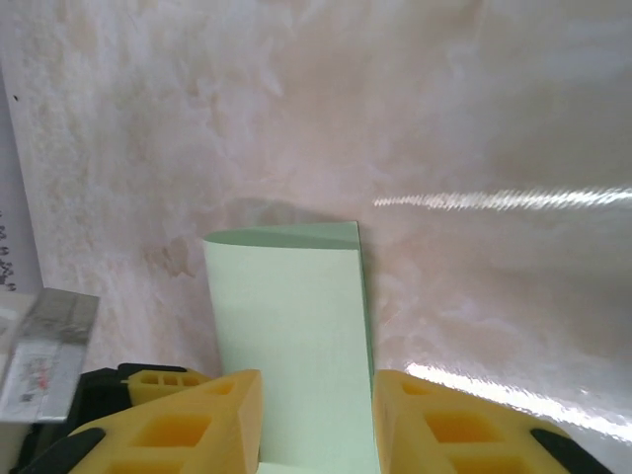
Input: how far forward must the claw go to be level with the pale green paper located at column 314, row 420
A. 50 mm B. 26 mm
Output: A.
